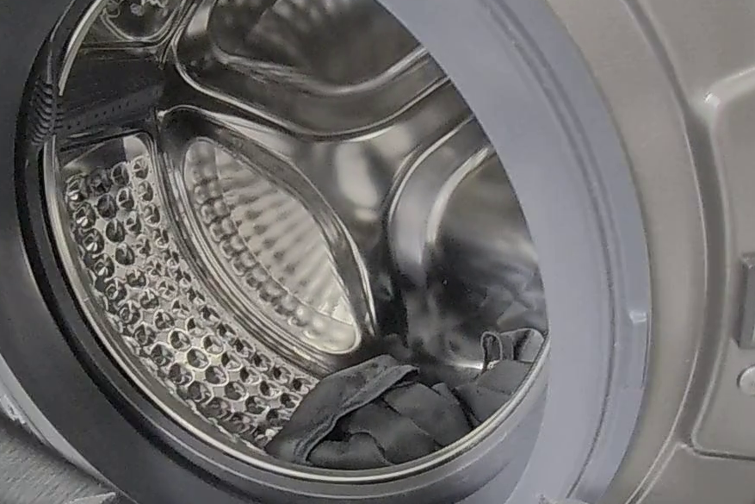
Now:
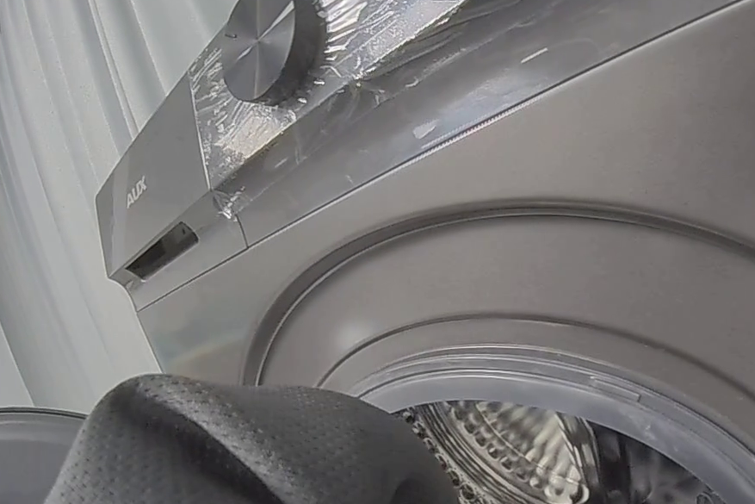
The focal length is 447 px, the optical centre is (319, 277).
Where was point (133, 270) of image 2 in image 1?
out of view
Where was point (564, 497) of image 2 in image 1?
[335, 345]
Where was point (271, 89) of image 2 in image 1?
out of view
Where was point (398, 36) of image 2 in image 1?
out of view
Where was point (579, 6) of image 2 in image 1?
out of view
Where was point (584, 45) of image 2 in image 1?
out of view
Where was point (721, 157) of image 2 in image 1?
out of view
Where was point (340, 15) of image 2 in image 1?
out of view
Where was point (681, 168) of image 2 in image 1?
out of view
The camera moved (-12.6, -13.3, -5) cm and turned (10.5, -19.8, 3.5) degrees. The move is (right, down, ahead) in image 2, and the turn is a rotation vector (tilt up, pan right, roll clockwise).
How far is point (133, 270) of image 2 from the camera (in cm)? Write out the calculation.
Same point in image 1: out of view, so can't triangulate
Estimated depth ≈ 37.8 cm
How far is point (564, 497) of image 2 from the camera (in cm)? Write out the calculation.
Same point in image 1: (335, 345)
Lens distortion: too large to triangulate
Estimated depth ≈ 49.7 cm
